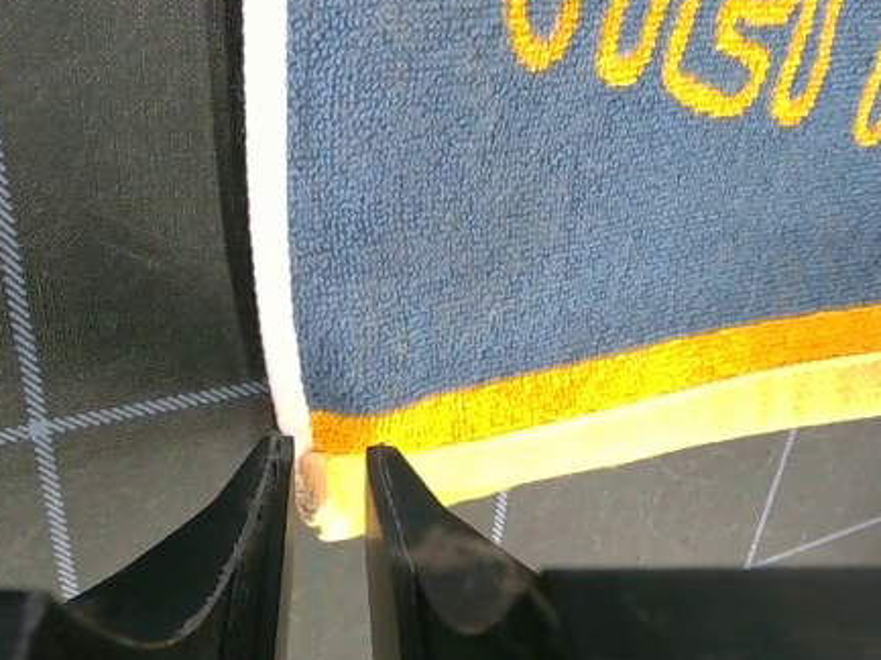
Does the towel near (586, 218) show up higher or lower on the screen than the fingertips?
higher
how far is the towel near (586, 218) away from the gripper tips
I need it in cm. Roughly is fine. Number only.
7
